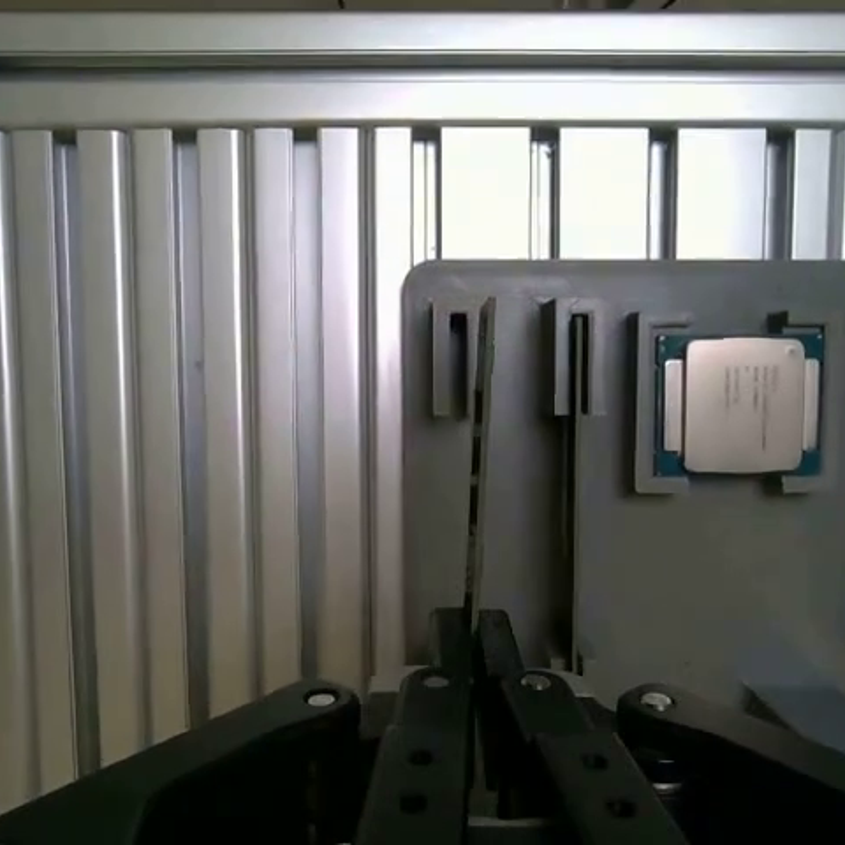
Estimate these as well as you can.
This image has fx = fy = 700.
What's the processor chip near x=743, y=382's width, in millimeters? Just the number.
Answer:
38
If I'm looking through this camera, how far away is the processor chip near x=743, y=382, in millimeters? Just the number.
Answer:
212
